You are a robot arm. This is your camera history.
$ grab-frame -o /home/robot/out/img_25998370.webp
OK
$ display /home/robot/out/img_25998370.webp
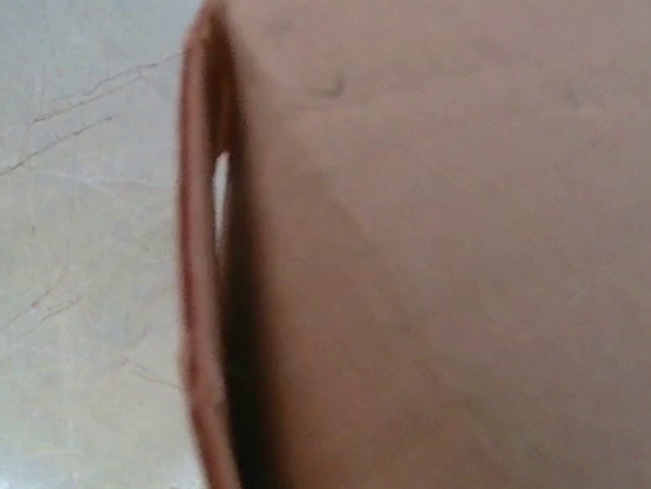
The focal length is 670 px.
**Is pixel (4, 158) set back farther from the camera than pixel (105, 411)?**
nope

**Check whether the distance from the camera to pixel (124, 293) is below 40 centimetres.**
yep

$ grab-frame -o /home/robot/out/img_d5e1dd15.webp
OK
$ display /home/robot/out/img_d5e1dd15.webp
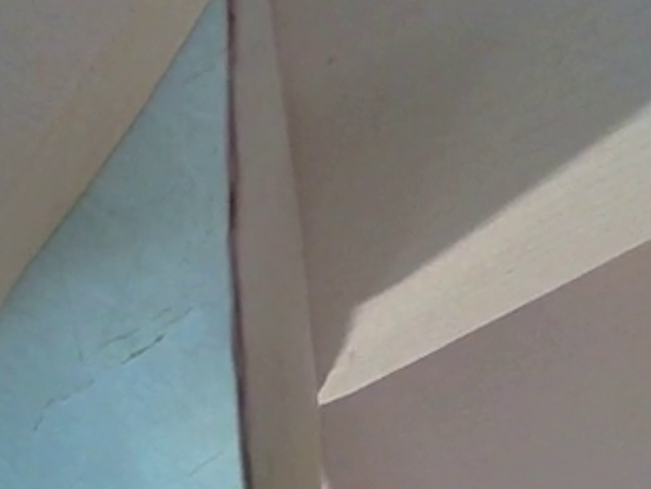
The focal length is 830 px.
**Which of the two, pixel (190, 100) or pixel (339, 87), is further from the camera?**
pixel (190, 100)

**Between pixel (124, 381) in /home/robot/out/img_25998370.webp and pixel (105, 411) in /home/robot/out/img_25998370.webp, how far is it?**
1.0 centimetres

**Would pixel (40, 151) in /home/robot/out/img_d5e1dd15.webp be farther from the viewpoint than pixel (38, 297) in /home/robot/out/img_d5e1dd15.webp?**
nope

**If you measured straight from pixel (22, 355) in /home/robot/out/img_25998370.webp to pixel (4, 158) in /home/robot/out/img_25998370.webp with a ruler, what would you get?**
4.9 centimetres

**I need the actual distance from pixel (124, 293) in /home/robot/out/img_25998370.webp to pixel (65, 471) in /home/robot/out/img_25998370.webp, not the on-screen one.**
5.1 centimetres

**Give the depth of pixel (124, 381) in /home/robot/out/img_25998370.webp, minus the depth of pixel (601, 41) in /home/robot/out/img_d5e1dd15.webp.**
8.7 centimetres

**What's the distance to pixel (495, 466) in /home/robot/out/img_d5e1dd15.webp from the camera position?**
17.8 centimetres

